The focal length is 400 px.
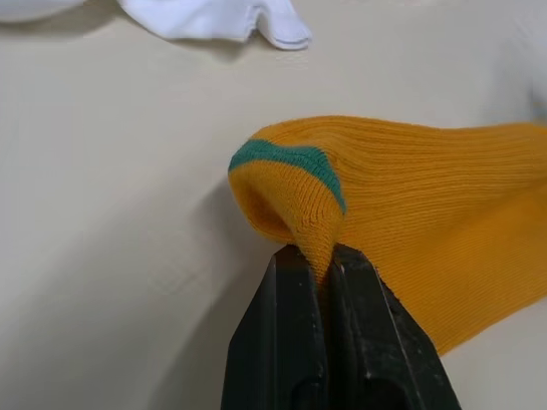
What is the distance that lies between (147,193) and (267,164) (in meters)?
0.05

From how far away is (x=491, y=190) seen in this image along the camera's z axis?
13.6 centimetres

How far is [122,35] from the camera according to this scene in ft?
0.57

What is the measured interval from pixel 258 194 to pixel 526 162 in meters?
0.11

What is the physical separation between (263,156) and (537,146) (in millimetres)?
120

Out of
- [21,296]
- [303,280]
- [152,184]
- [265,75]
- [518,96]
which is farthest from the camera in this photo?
[518,96]

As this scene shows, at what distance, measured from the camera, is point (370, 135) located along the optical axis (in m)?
0.12

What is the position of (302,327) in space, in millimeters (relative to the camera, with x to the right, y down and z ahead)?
(5, 19, 62)

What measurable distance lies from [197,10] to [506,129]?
144 mm

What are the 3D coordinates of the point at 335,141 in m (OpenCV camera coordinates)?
(0.017, -0.018, 0.110)

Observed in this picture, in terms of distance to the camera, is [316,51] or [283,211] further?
[316,51]

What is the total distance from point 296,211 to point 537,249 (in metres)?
0.12

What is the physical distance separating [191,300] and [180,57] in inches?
4.47

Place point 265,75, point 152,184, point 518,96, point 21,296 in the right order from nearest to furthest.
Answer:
point 21,296 < point 152,184 < point 265,75 < point 518,96

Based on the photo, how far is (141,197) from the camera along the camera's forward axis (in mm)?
127

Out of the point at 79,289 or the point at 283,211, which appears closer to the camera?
the point at 283,211

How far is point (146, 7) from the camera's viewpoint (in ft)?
0.58

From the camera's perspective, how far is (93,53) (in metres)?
0.16

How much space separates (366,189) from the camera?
0.11m

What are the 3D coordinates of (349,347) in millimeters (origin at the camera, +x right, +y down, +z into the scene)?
(12, 23, 62)

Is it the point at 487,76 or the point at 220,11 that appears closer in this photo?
the point at 220,11

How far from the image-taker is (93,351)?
0.10 meters

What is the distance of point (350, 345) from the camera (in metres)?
0.06
